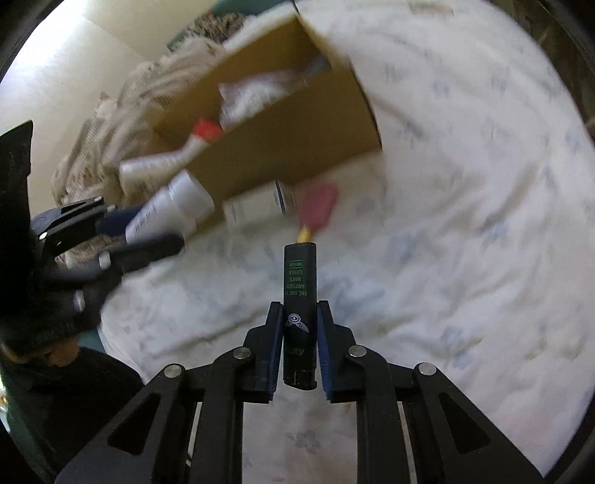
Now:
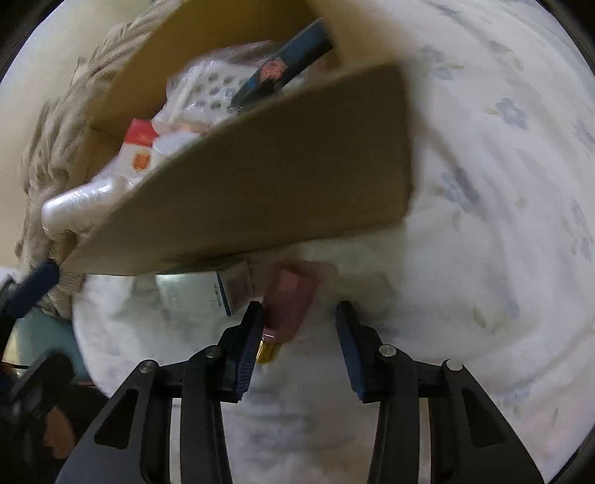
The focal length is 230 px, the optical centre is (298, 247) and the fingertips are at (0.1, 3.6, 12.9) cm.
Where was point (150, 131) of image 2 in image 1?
[213, 124]
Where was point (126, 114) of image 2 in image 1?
[186, 119]
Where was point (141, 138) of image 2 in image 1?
[204, 131]
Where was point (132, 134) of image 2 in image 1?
[198, 128]
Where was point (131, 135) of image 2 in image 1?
[197, 129]
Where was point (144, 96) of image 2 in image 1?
[202, 106]
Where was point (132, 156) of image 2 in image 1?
[198, 142]
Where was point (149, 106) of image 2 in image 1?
[205, 113]
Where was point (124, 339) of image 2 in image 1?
[167, 300]
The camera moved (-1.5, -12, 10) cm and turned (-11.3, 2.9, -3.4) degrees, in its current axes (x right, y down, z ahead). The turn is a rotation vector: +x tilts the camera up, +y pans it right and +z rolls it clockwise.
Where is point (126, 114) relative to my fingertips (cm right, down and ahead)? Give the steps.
In image 1: (186, 119)
Lens distortion: too large to triangulate
Depth ≈ 16.7 cm
Right of the camera ≈ -19.2 cm
Down from the camera ≈ -14.8 cm
From the fingertips = (right, down, depth) − fingertips = (-19.2, -14.8, 16.7) − (0.1, 3.6, 12.9) = (-19.3, -18.4, 3.8) cm
Between the fingers? no
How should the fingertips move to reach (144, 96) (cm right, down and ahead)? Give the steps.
In image 1: (202, 106)
Lens distortion: too large to triangulate
Depth ≈ 15.5 cm
Right of the camera ≈ -15.8 cm
Down from the camera ≈ -15.4 cm
From the fingertips = (right, down, depth) − fingertips = (-15.8, -15.4, 15.5) − (0.1, 3.6, 12.9) = (-15.9, -19.0, 2.6) cm
Between the fingers? no
